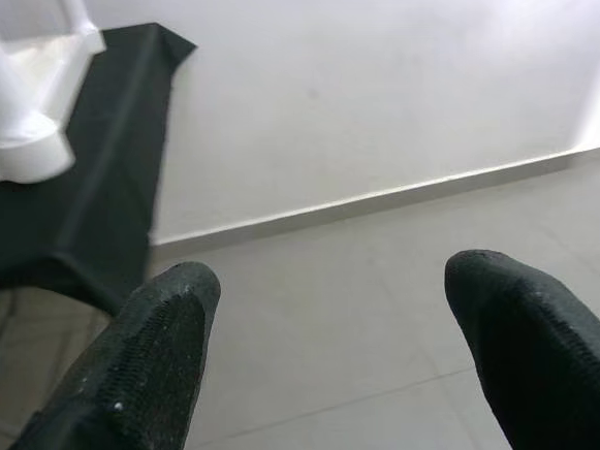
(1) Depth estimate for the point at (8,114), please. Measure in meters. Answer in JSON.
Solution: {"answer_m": 0.299}
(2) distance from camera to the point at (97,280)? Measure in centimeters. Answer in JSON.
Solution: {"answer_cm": 28.8}
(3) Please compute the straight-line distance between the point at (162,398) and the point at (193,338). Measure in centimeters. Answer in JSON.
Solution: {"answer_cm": 1.6}
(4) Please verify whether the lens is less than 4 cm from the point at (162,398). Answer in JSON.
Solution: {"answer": false}
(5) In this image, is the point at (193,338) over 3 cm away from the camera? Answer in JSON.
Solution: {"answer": true}
